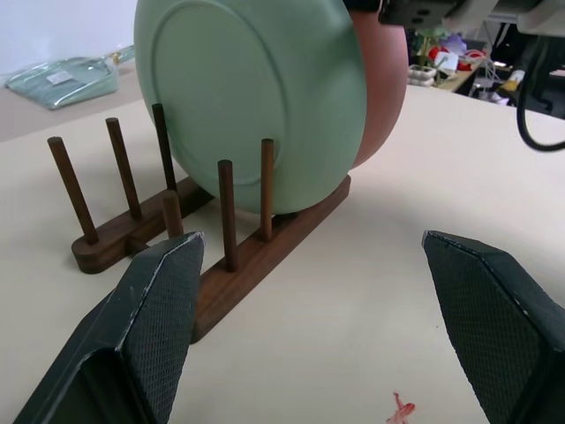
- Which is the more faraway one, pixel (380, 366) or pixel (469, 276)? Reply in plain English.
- It's pixel (380, 366).
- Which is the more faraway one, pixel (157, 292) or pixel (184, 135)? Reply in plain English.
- It's pixel (184, 135).
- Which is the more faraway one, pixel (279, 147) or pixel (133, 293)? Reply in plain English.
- It's pixel (279, 147).
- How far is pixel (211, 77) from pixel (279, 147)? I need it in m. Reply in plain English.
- Best guess: 0.060 m.
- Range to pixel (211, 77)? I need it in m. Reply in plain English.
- Depth: 0.212 m.
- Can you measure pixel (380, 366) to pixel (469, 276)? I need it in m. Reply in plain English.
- Somewhere around 0.131 m.
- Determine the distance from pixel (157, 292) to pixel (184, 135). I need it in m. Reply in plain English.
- Roughly 0.204 m.
